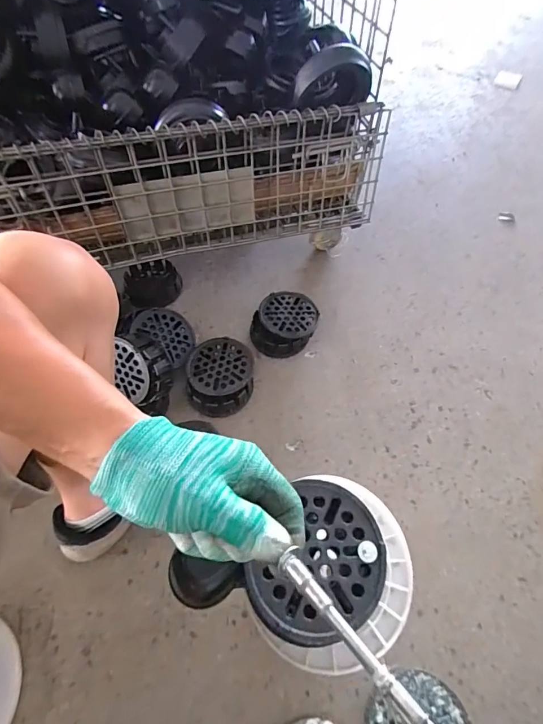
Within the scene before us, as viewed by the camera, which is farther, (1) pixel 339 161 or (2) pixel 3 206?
(1) pixel 339 161

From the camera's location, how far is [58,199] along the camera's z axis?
65.2cm

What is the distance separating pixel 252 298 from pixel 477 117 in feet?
3.900

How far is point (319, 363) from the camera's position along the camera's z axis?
0.873 m

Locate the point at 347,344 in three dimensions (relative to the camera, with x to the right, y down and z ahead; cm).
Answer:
(17.3, -4.5, 90.5)

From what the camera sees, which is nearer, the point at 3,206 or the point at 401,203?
the point at 3,206

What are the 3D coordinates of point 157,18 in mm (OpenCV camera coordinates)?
(-208, -626, 680)

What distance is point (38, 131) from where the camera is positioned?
0.747 meters

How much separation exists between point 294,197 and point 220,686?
818mm

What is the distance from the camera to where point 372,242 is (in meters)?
1.021

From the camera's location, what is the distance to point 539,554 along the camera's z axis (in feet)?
2.239

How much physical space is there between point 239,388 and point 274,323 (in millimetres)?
163

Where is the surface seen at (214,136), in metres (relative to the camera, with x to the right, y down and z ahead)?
(-0.093, -0.371, 0.630)

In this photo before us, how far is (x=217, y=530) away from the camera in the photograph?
259 mm

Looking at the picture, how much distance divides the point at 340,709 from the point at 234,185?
0.816 m

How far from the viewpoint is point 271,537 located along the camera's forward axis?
26.5 cm

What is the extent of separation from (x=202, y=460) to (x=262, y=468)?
0.044 m

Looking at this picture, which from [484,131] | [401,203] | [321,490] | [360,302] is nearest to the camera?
[321,490]

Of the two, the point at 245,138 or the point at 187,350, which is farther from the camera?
the point at 187,350

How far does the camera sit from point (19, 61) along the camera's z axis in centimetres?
71.4

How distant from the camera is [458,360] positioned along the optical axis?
86.9 centimetres

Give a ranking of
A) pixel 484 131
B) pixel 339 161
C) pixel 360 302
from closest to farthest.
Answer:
pixel 339 161
pixel 360 302
pixel 484 131

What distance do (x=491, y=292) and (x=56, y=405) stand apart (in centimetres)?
100.1
